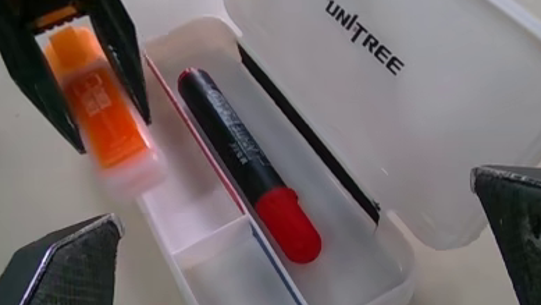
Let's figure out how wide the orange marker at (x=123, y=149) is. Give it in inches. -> Approx. 0.9 inches.
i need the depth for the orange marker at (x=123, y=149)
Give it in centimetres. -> Approx. 21.3 centimetres.
